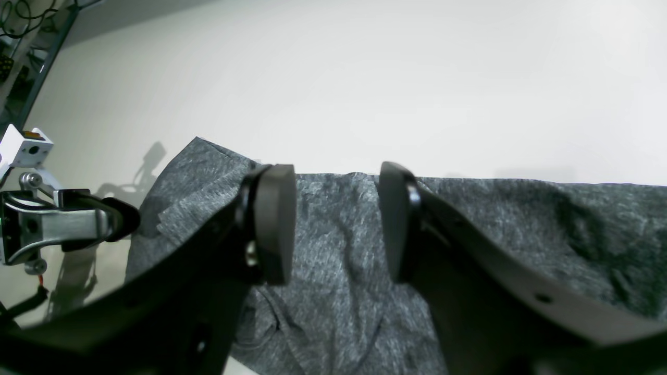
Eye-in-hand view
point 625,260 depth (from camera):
159 millimetres
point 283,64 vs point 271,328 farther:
Point 283,64
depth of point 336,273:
212 millimetres
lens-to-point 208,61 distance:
372 millimetres
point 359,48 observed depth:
287 millimetres
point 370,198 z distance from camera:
213 millimetres
